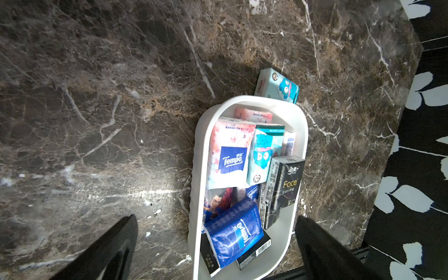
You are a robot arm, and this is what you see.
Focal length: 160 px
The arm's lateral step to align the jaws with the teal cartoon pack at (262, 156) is 0.05 m right.
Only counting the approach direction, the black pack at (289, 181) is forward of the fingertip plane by 0.09 m.
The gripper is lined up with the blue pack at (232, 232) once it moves 0.02 m right and 0.10 m down.
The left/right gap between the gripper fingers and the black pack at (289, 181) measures 0.09 m right.
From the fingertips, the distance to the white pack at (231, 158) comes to 0.08 m.
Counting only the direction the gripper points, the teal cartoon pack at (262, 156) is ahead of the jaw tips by 0.10 m.
